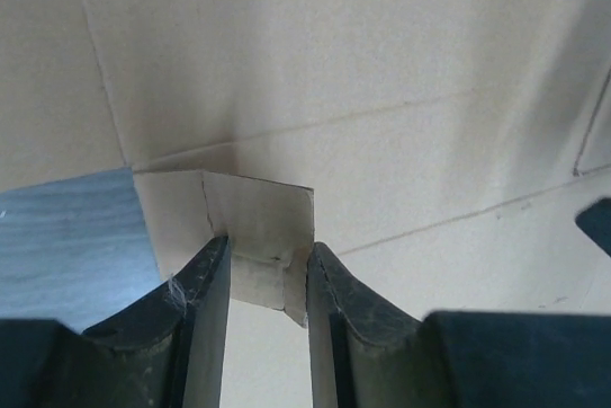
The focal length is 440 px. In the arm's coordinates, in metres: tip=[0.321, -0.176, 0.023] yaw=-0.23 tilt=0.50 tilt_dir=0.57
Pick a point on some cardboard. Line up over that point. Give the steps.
Cardboard: at (194, 206)
Spot straight below the gripper: (262, 242)
Gap right in the picture ≈ -0.020 m
Gap up in the picture ≈ 0.010 m
Picture right, in the arm's axes = (cos(yaw), sin(yaw)) = (cos(-0.23), sin(-0.23)) = (0.974, -0.228)
Picture up, in the arm's axes = (-sin(yaw), cos(yaw)) = (0.228, 0.974)
Move = gap right · picture right + gap up · picture up = -0.020 · (0.974, -0.228) + 0.010 · (0.228, 0.974) = (-0.017, 0.014) m
New position = tip + move = (0.321, -0.176) + (-0.017, 0.014) = (0.304, -0.162) m
Distance to move = √((-0.017)² + 0.014²) = 0.022 m
Lined up before the move (within 0.02 m)? 0.022 ≥ 0.02, so no
